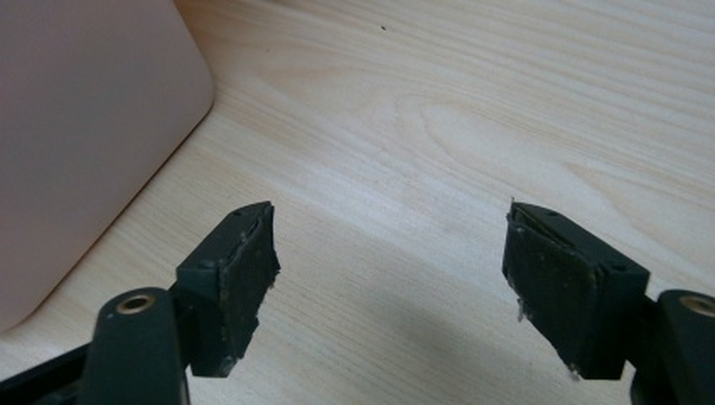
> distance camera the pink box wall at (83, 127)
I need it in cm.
12.7 cm
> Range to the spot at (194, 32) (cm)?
20.7 cm
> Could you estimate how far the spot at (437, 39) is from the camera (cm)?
19.6 cm
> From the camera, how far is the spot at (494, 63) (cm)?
18.7 cm
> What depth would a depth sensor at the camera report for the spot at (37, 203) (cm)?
12.5 cm
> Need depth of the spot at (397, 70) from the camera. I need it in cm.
18.9 cm
